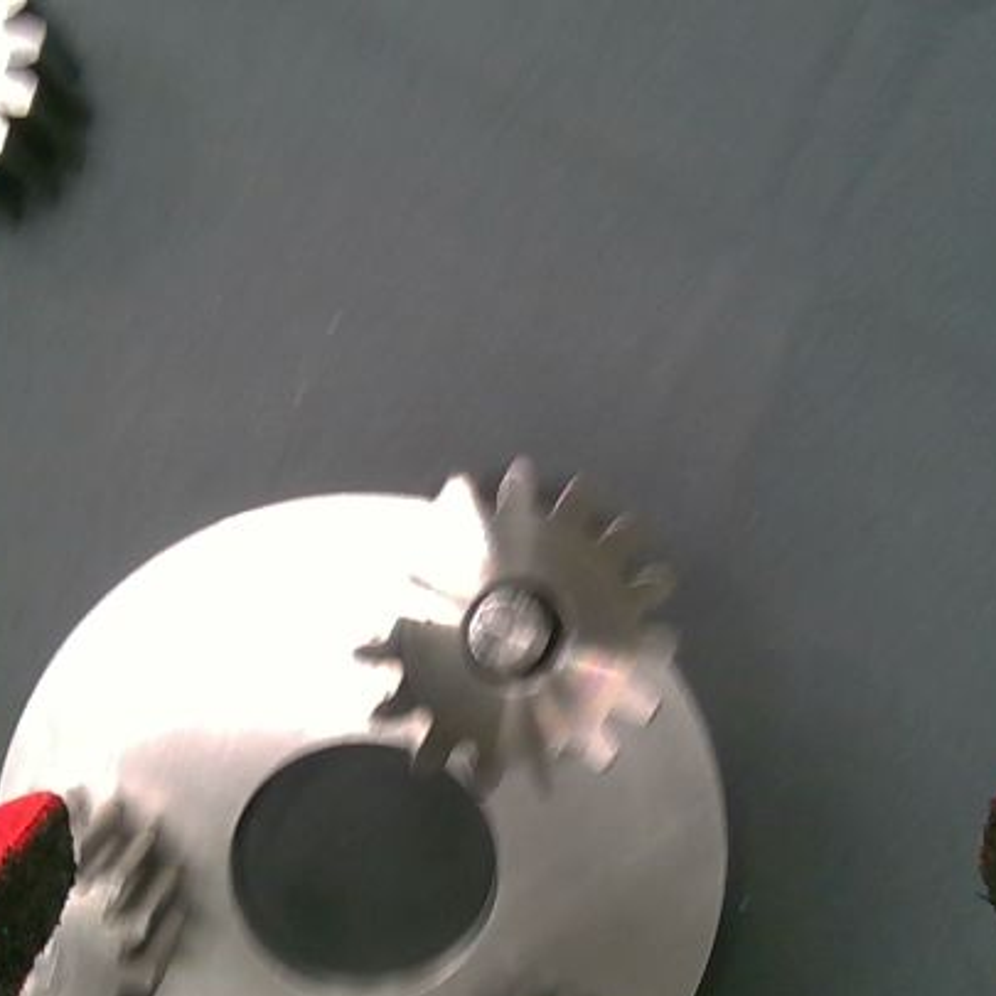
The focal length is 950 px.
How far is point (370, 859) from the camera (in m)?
0.180
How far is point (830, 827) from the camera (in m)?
0.188
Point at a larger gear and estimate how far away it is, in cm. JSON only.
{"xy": [542, 652], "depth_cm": 14.4}
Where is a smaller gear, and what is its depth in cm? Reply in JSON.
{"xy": [99, 972], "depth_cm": 15.7}
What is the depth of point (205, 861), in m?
0.172
